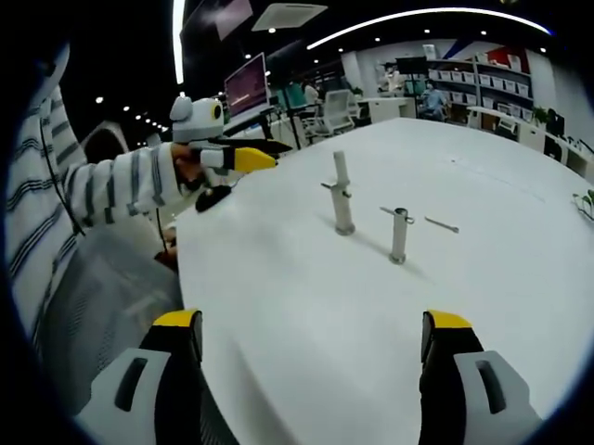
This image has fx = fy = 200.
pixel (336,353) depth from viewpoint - 13.8 centimeters
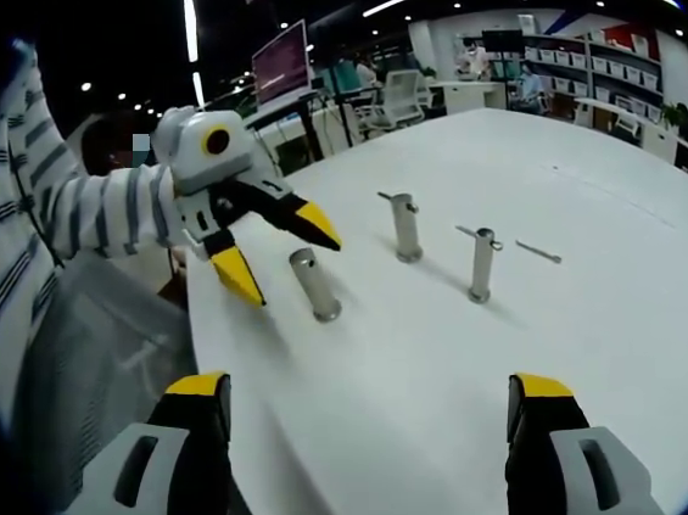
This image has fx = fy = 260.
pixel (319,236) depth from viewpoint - 20.7 centimeters
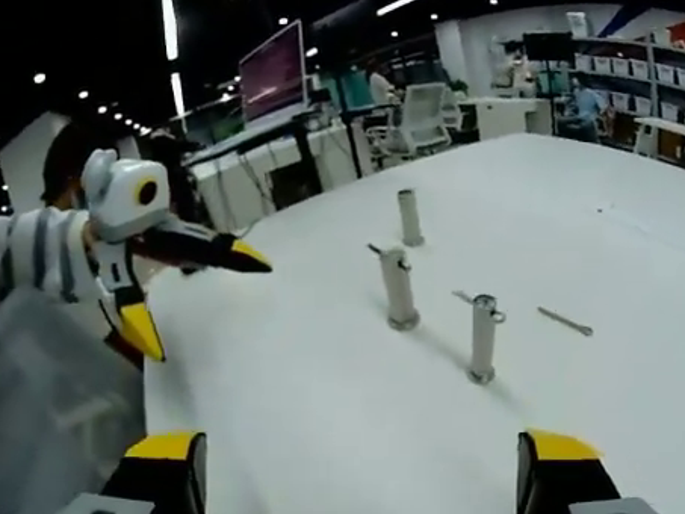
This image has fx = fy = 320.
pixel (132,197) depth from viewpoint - 22.8 centimeters
